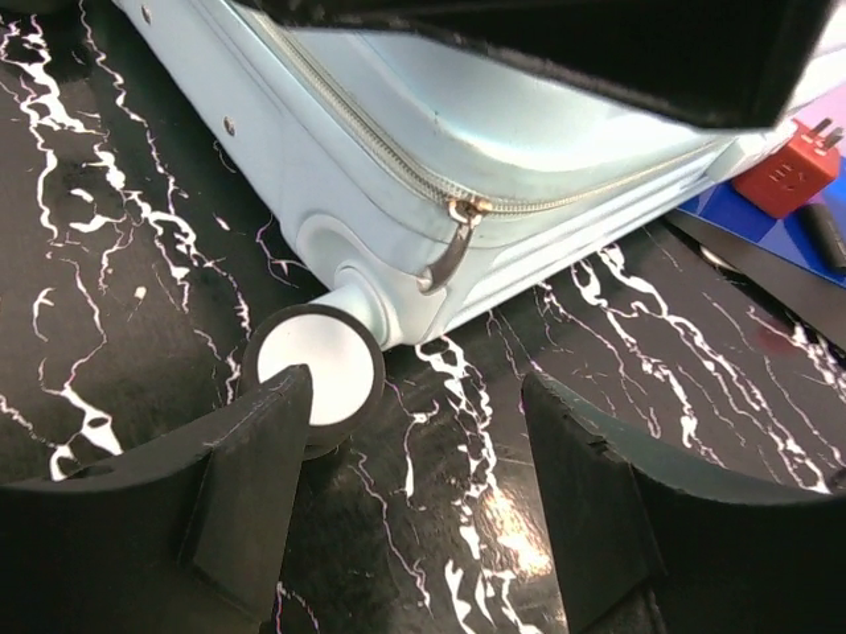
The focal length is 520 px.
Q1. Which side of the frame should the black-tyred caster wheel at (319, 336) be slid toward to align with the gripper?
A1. right

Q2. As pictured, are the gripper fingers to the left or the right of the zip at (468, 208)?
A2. left

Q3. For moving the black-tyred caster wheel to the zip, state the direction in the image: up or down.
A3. up

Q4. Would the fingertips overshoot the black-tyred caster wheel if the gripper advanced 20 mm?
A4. No.

